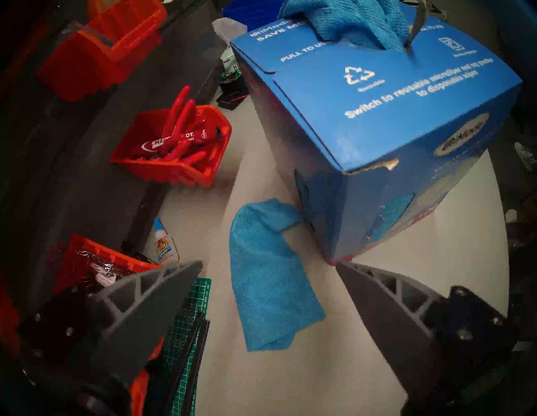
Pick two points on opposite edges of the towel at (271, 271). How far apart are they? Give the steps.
Real size ≈ 22.1 cm
Edges: (255, 202), (289, 346)
Size in the image = √((289 - 255)² + (346 - 202)²) = 148 px
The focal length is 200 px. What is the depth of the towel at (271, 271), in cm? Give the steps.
Depth = focal length · real size / size in the image = 200 · 22.1 / 148 = 29.9 cm
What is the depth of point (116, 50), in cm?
14.3
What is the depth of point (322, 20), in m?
0.124
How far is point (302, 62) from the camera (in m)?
0.124
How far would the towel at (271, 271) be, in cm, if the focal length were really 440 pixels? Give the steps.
Depth = focal length · real size / size in the image = 440 · 22.1 / 148 = 65.7 cm
